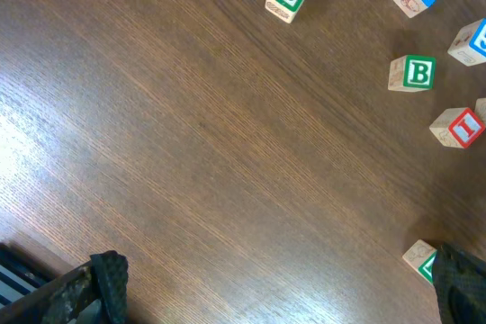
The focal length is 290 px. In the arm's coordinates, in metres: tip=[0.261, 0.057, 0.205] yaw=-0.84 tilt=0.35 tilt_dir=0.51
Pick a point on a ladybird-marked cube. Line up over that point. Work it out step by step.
Ladybird-marked cube: pixel (480, 40)
Going straight down, the gripper lands at: (254, 172)
Gap right in the image ≈ 0.218 m
Gap up in the image ≈ 0.132 m
Image right, in the arm's axes = (cos(yaw), sin(yaw)) = (cos(-0.84), sin(-0.84)) = (0.667, -0.745)
Image up, in the arm's axes = (-sin(yaw), cos(yaw)) = (0.745, 0.667)
Move = gap right × image right + gap up × image up = 0.218 × (0.667, -0.745) + 0.132 × (0.745, 0.667) = (0.244, -0.074) m
Target = tip + move = (0.261, 0.057) + (0.244, -0.074) = (0.505, -0.017) m
Length of the move = √(0.244² + (-0.074)²) = 0.255 m
Lined up already (within 0.02 m)? 0.255 ≥ 0.02, so no
